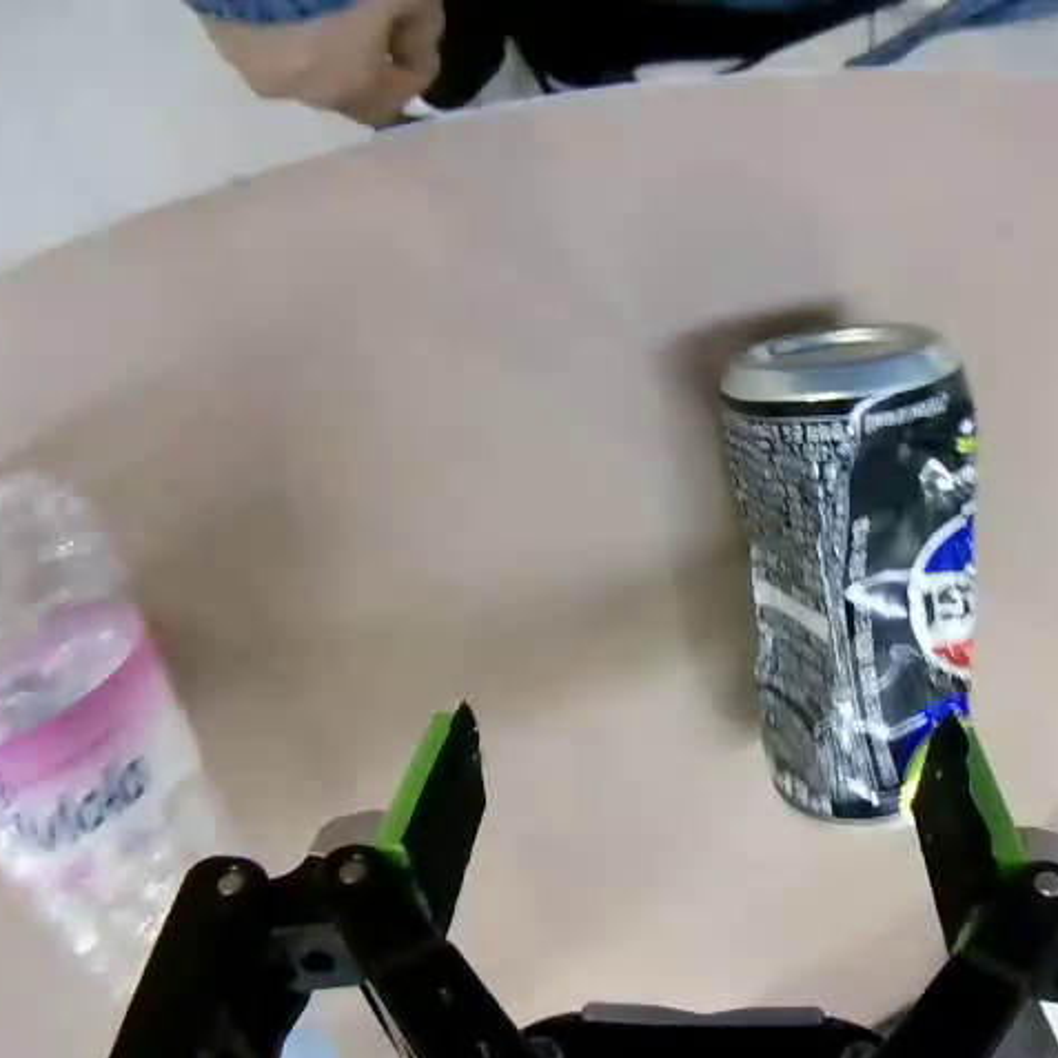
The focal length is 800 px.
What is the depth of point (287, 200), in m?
0.144
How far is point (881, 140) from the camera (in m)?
0.180
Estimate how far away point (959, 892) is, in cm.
11.1
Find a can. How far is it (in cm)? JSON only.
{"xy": [850, 422], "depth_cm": 14.7}
